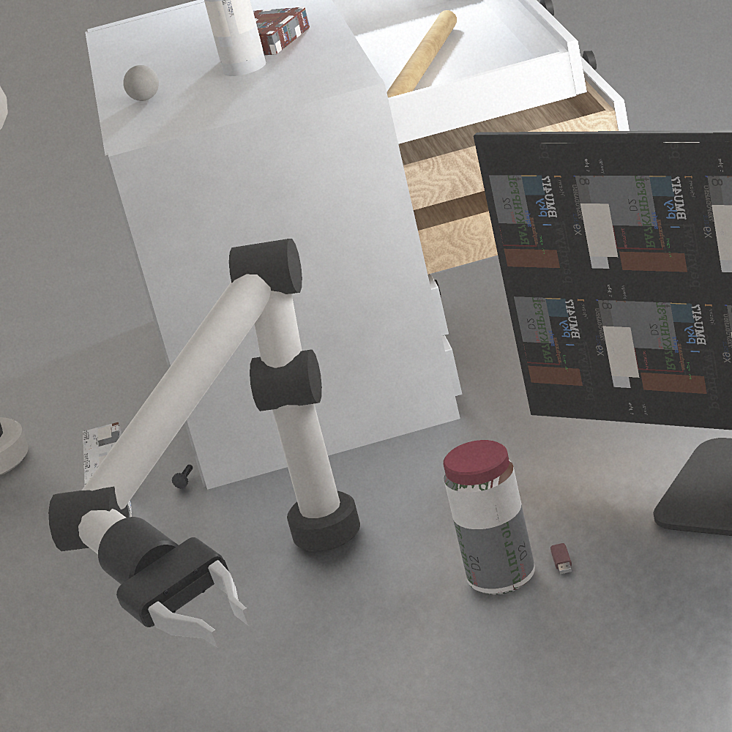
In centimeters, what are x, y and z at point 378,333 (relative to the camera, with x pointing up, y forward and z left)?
(3.7, 225.6, -1.5)

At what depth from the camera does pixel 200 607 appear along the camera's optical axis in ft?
6.82

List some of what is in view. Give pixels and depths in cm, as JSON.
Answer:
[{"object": "USB stick", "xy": [561, 558], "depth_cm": 199.6}, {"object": "bolt", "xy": [181, 477], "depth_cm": 230.8}]

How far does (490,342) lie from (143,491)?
480mm

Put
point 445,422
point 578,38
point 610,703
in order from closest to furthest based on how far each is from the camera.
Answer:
point 610,703
point 445,422
point 578,38

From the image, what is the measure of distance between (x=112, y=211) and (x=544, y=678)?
1570mm

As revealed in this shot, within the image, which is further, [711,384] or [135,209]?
[135,209]

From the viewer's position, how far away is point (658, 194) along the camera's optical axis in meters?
1.92

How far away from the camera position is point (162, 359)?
2.65 m

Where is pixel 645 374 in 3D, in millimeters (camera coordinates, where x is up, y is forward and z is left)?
(-9, 2031, -288)

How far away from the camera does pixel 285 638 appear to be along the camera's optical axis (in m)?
1.99

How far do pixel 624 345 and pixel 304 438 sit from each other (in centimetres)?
34.9

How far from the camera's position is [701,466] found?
82.27 inches

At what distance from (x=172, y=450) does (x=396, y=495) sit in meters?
0.35

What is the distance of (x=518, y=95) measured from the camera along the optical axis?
2.19 m

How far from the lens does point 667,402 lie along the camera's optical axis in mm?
2035

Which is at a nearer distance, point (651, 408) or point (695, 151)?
point (695, 151)

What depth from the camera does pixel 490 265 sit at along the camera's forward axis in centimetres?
268.6
